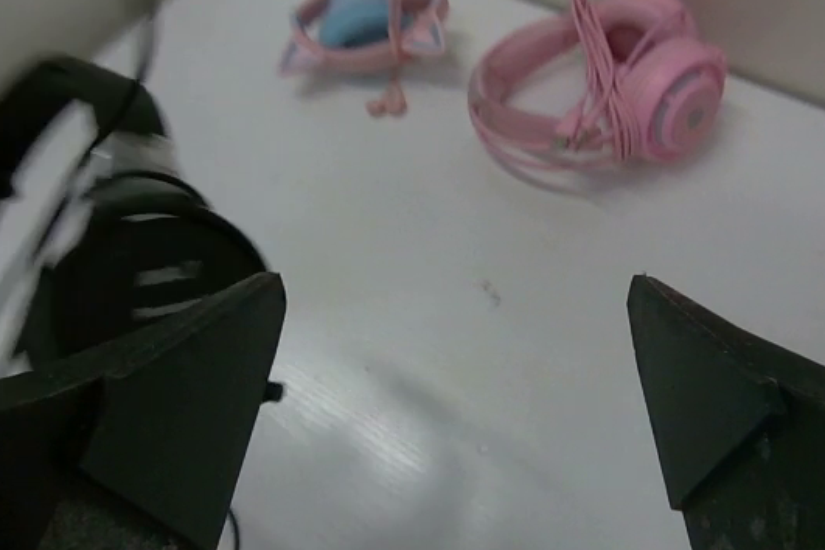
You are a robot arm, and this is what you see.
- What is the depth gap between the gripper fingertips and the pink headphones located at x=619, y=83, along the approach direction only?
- about 31 cm
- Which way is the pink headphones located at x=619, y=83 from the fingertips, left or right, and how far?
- right by 12 cm
